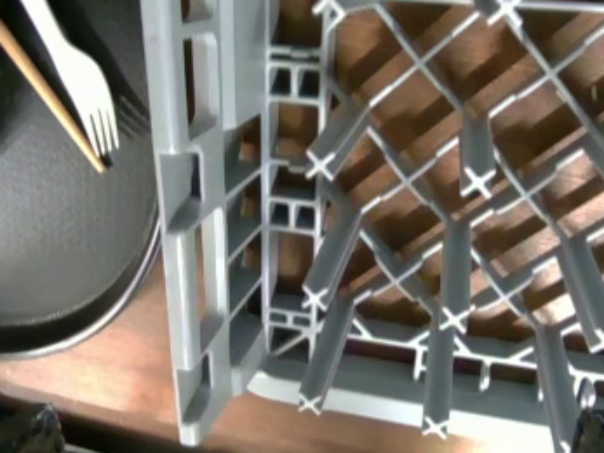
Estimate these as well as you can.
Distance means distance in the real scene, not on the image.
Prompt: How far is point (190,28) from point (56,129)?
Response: That's roughly 16.3 cm.

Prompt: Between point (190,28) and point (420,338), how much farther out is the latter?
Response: Around 10.9 cm, I think.

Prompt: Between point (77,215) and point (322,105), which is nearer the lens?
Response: Point (322,105) is closer.

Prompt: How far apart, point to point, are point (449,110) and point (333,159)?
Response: It's about 9.5 cm.

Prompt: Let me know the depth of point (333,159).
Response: That's 20.1 cm.

